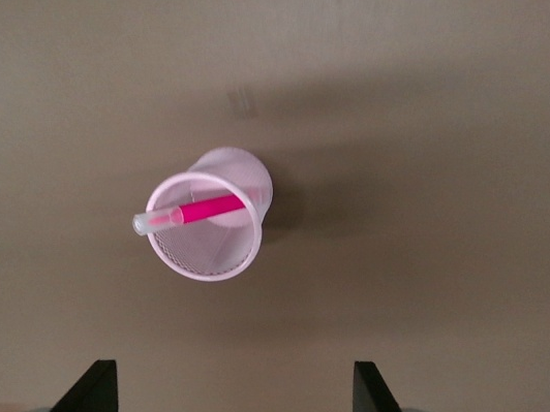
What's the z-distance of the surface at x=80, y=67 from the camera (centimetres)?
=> I'd estimate 36.0 cm.
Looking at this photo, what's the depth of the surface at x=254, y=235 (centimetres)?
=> Close to 30.3 cm.
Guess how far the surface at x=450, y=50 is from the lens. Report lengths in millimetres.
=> It's about 324 mm away.
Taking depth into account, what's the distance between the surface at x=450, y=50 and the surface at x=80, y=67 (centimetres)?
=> Looks like 31.8 cm.
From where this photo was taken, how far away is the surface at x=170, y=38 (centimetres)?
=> I'd estimate 34.2 cm.
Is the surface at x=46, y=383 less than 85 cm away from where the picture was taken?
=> yes
